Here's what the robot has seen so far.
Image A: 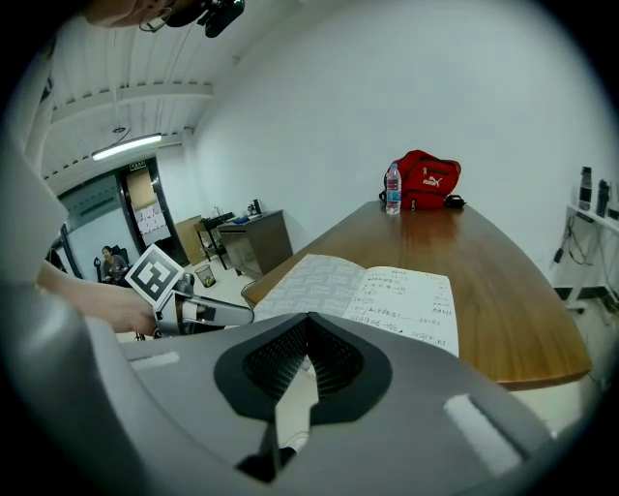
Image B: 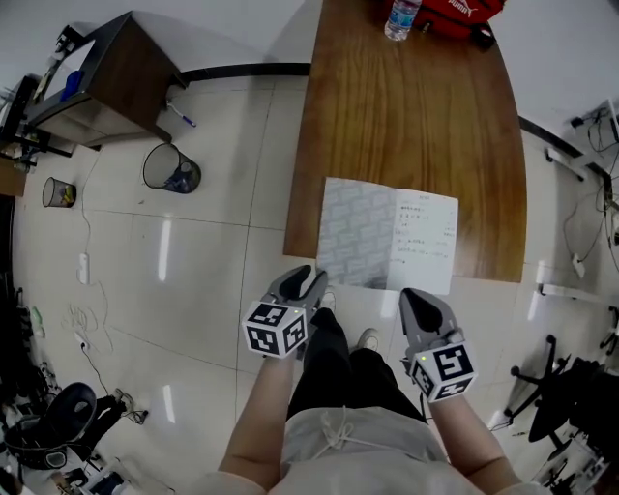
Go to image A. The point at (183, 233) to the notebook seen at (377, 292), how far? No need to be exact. 3.7m.
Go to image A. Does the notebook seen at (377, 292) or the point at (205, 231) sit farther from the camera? The point at (205, 231).
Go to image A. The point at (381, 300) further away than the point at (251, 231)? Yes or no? No.
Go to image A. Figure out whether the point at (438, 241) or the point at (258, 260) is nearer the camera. The point at (438, 241).
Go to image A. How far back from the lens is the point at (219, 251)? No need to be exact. 2.1m.
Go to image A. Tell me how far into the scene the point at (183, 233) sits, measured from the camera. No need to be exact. 2.6m.
